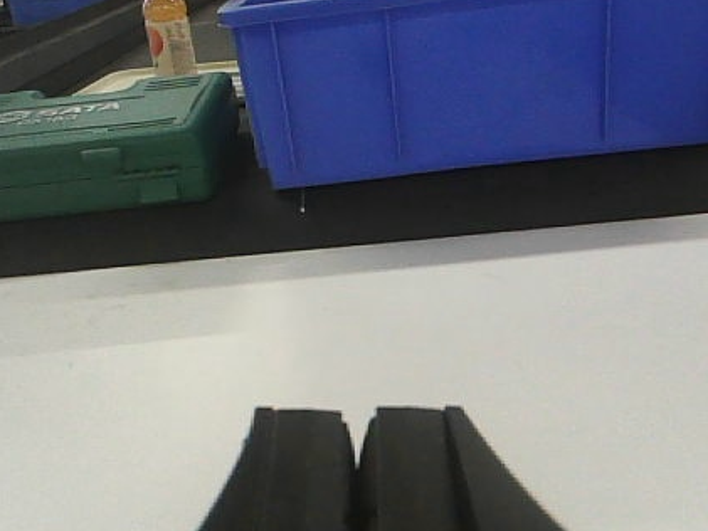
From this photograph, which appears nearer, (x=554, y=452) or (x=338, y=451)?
(x=338, y=451)

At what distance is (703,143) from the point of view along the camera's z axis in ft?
2.512

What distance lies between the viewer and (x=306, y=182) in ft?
2.570

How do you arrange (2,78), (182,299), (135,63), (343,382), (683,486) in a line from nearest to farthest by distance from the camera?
(683,486)
(343,382)
(182,299)
(2,78)
(135,63)

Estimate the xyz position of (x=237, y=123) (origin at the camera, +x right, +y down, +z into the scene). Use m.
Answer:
(-0.133, -0.163, 0.954)

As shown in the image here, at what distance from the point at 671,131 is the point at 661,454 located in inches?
15.81

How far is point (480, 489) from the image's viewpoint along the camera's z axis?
93 mm

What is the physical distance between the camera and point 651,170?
75.7 centimetres

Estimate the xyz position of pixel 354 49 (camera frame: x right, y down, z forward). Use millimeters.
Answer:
(0, -190, 731)

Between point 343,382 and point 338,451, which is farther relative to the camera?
point 343,382

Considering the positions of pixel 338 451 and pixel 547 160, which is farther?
pixel 547 160

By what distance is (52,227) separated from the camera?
80.0 cm

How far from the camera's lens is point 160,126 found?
78.2cm

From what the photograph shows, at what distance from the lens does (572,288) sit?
2.063 feet

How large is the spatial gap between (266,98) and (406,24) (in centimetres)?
14.1

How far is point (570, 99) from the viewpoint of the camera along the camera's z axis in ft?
2.455

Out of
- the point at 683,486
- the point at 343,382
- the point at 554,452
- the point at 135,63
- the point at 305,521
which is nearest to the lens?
the point at 305,521

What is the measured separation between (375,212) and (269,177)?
13.0 cm

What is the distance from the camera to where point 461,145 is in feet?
2.519

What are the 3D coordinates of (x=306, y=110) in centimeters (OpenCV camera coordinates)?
(-4.3, -14.1, 75.5)

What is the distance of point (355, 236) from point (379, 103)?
0.122 metres

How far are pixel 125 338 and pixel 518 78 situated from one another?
40.4 cm

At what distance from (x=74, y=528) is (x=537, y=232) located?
0.445 metres
